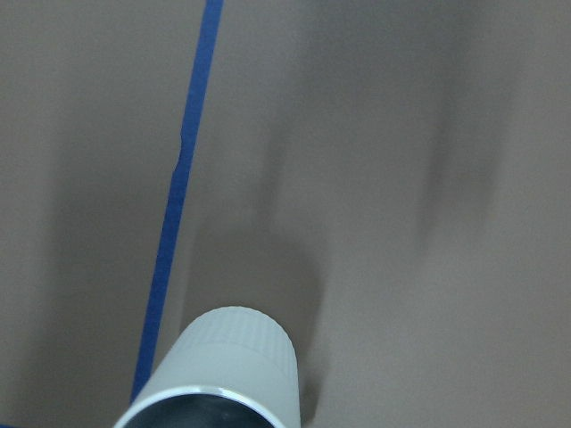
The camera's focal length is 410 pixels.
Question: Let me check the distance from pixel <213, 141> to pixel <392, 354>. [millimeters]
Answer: 175mm

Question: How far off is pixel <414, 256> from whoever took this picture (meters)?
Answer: 0.258m

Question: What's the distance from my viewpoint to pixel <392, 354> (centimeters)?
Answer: 26.5cm

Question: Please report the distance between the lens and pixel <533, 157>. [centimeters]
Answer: 25.0cm

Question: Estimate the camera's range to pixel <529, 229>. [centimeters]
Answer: 25.6cm

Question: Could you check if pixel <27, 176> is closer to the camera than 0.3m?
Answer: yep

